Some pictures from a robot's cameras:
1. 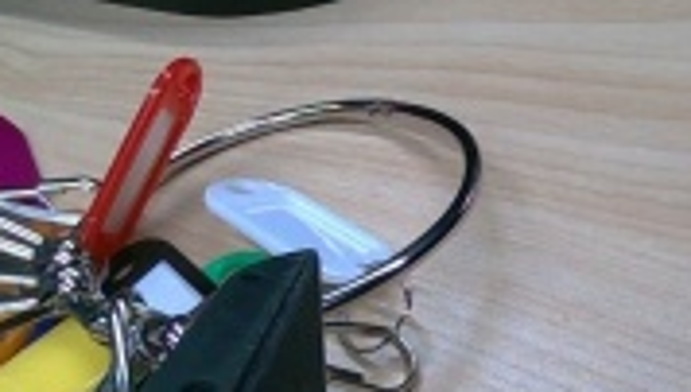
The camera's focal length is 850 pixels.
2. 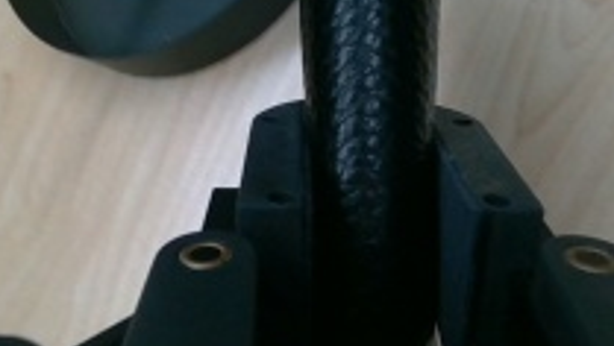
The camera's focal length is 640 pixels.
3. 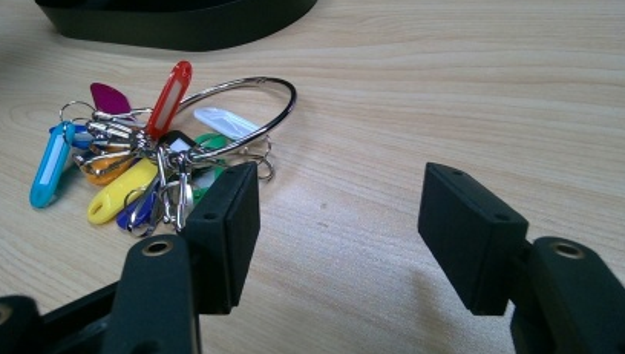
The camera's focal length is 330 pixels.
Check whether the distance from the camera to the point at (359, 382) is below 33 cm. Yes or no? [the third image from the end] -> yes
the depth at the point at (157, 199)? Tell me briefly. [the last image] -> Its depth is about 14.5 cm.
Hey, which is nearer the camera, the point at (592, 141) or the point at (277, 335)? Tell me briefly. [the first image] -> The point at (277, 335) is nearer.
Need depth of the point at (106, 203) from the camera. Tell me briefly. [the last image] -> About 15.6 cm.
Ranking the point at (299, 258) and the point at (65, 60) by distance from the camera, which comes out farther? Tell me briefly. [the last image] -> That's the point at (65, 60).
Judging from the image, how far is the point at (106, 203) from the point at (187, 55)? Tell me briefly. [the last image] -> approx 13.9 cm
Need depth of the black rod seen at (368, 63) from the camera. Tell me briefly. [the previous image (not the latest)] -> 9.0 cm, roughly.
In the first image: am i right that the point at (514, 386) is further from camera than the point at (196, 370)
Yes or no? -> yes
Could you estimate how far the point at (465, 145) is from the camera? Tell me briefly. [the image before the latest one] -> 9.4 cm, roughly.
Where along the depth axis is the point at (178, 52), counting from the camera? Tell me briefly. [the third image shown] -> 25.5 cm.
